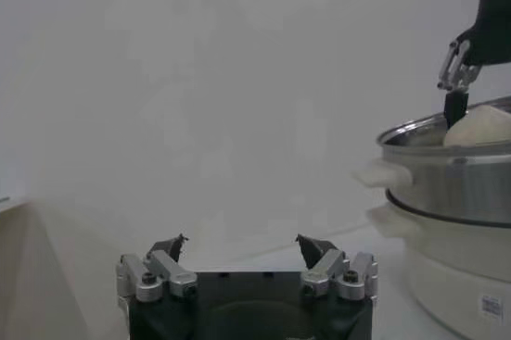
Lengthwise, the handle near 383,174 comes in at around 2.6 in.
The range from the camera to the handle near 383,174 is 13.5 in.
